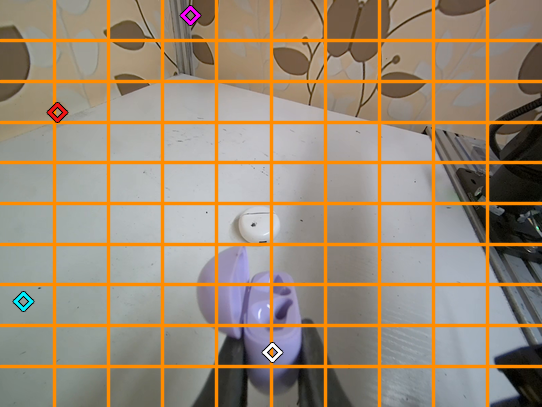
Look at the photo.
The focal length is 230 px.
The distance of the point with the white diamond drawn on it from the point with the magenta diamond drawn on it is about 824 millimetres.
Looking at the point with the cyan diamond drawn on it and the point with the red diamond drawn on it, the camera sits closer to the point with the cyan diamond drawn on it.
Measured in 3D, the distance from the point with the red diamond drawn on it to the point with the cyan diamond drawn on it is 390 millimetres.
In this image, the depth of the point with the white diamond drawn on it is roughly 72 millimetres.
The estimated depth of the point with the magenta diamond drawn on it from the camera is 646 millimetres.
